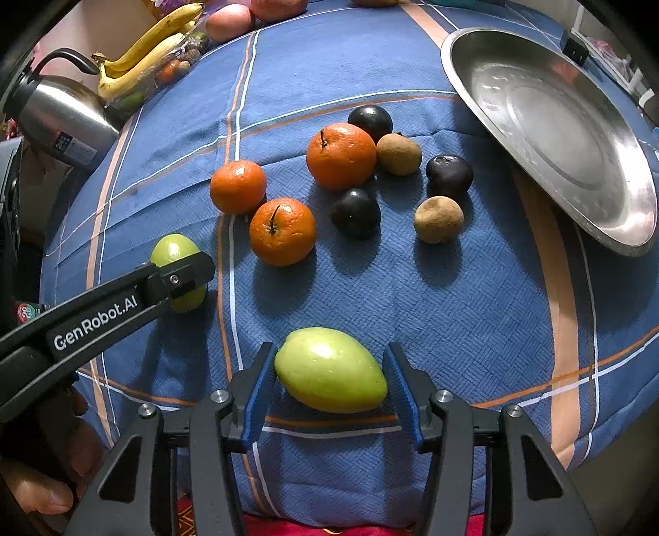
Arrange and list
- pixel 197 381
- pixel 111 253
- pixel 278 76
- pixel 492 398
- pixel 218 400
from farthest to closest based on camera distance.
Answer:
pixel 111 253
pixel 278 76
pixel 197 381
pixel 492 398
pixel 218 400

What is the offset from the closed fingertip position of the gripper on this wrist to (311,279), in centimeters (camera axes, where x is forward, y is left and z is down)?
(1.2, 1.0, -3.9)

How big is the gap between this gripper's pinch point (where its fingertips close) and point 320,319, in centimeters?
1.9

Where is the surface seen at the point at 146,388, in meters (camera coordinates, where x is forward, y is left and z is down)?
(0.160, 0.155, 0.089)

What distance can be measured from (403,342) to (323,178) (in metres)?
0.097

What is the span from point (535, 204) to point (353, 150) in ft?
0.395

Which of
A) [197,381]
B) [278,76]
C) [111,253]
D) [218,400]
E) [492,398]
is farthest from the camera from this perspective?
[111,253]

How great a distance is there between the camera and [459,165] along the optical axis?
4.42 inches

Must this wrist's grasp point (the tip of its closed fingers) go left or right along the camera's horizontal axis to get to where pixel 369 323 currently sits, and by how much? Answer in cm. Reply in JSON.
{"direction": "right", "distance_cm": 2.1}

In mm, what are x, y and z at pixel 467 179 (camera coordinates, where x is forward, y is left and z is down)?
(113, -75, -56)

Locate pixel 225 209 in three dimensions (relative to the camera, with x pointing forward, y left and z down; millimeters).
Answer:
(140, 63, -45)

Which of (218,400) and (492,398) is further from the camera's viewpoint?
(492,398)

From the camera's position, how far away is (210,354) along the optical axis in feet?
0.489

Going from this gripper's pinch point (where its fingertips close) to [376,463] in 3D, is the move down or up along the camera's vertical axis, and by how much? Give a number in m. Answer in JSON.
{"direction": "down", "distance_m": 0.065}

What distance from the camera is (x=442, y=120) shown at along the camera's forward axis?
13.3cm

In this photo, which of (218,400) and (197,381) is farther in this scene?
(197,381)

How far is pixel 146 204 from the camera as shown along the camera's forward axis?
0.617 ft

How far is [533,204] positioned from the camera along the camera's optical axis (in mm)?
115

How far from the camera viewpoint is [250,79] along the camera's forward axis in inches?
7.20

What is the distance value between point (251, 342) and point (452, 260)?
0.405 ft

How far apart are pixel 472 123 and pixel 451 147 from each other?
0.033 metres

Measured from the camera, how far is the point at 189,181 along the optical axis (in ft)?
0.576

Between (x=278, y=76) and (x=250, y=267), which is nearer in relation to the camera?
(x=250, y=267)

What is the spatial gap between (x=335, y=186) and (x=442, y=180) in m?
0.059

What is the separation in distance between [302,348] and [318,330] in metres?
0.013

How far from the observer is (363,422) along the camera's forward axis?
121mm

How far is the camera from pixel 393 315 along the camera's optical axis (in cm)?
12.8
